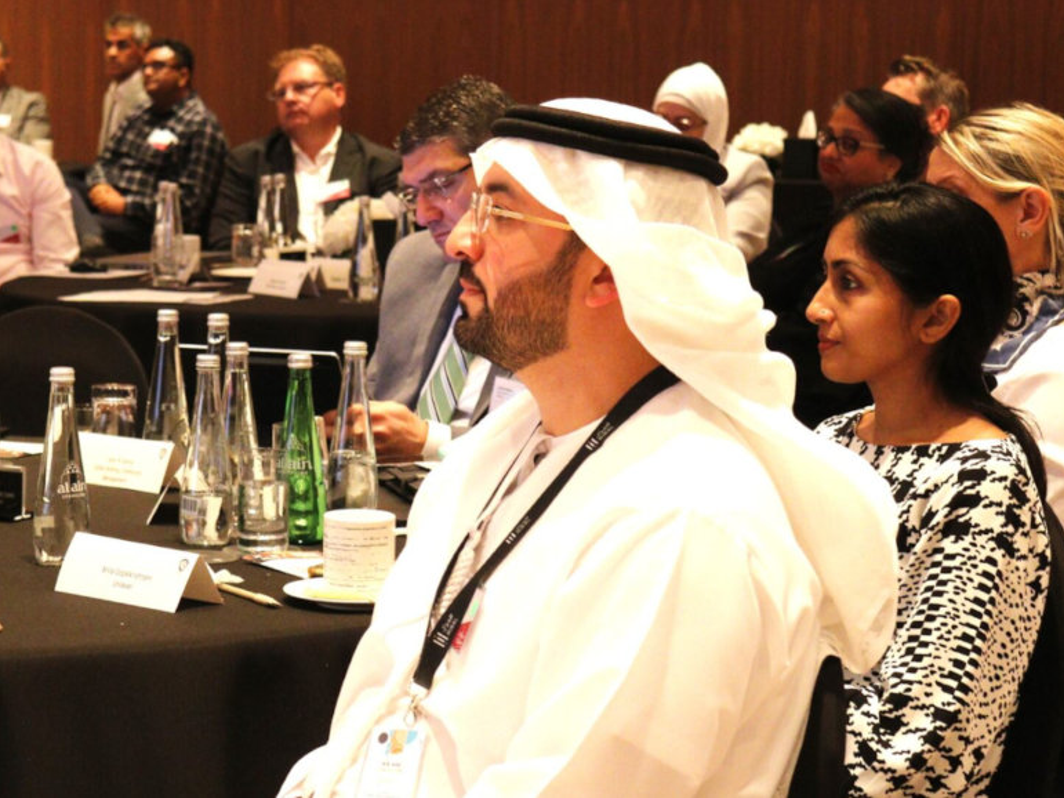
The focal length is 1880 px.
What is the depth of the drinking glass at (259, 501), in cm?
270.1
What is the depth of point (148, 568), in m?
2.41
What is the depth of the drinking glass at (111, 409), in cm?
322.9
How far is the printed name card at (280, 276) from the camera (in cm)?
578.1
